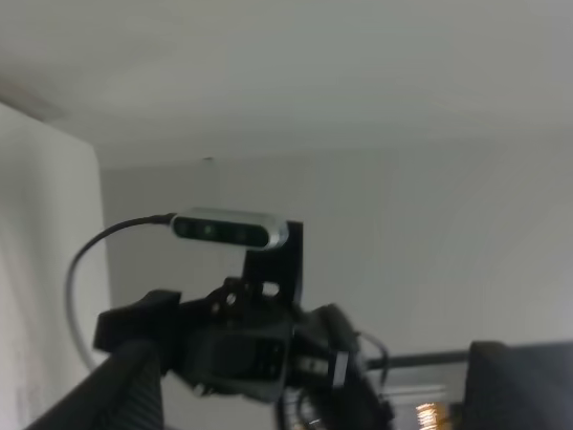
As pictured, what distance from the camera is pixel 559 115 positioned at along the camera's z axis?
134.6 centimetres

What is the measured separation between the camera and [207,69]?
2.601 feet

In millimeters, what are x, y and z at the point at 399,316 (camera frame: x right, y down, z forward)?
(270, 241, 1517)

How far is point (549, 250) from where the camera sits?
60.21 inches

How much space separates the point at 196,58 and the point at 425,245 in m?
0.927

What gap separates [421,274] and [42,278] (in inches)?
40.10

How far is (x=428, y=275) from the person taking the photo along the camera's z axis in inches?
59.87

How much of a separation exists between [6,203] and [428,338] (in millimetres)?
1123

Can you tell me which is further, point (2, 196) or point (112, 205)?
point (112, 205)

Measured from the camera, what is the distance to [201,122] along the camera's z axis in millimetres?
1080

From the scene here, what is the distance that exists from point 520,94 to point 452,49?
1.144 feet

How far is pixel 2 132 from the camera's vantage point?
631 mm

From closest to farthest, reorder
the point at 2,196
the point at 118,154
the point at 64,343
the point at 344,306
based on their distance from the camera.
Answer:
1. the point at 2,196
2. the point at 64,343
3. the point at 118,154
4. the point at 344,306

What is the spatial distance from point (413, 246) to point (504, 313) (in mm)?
270

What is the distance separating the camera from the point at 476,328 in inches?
59.97

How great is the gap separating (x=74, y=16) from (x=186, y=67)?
7.76 inches

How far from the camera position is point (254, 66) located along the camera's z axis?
2.609 feet

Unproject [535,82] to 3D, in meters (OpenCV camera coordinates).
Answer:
(0.398, -0.212, 1.011)

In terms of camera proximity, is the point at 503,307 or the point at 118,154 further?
the point at 503,307

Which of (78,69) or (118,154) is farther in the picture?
(118,154)

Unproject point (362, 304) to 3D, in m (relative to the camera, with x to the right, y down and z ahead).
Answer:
(0.182, 0.213, 1.513)

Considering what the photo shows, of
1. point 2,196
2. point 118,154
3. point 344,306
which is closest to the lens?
point 2,196

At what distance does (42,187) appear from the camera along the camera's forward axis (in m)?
0.714
